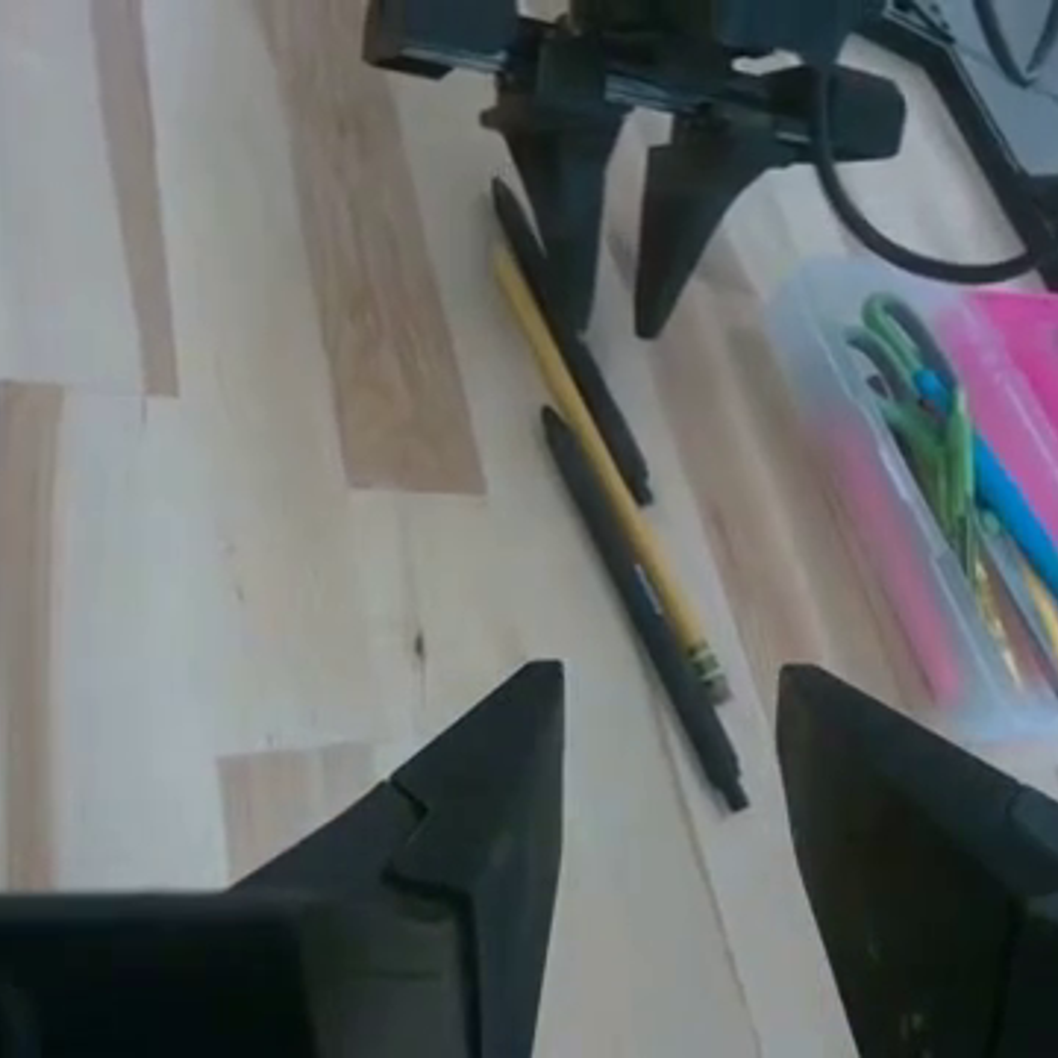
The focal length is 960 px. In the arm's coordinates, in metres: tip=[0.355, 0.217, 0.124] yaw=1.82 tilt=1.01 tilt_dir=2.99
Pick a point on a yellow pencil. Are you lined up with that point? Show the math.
Yellow pencil: pixel (683, 618)
Where the gripper would land if it went straight down: (292, 894)
Gap right in the image ≈ 0.116 m
Gap up in the image ≈ 0.098 m
Image right, in the arm's axes = (cos(yaw), sin(yaw)) = (cos(1.82), sin(1.82)) = (-0.247, 0.969)
Image up, in the arm's axes = (-sin(yaw), cos(yaw)) = (-0.969, -0.247)
Move = gap right × image right + gap up × image up = 0.116 × (-0.247, 0.969) + 0.098 × (-0.969, -0.247) = (-0.124, 0.088) m
Goal = tip + move = (0.355, 0.217) + (-0.124, 0.088) = (0.231, 0.305) m
Distance to move = √((-0.124)² + 0.088²) = 0.152 m
Lined up (within 0.02 m)? 0.152 ≥ 0.02, so no
